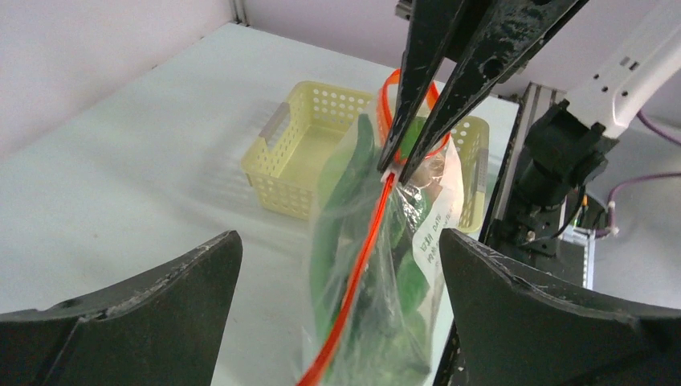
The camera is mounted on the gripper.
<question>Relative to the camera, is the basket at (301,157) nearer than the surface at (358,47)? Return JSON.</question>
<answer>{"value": true}</answer>
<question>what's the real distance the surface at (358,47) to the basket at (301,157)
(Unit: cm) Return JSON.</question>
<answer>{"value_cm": 40.9}</answer>
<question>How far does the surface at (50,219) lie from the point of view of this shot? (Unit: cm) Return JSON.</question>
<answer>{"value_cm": 47.0}</answer>
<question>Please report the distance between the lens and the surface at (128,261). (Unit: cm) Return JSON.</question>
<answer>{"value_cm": 43.4}</answer>
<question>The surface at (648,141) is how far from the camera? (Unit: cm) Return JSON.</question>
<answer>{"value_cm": 60.0}</answer>
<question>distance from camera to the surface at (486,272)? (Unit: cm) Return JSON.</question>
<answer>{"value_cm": 10.1}</answer>
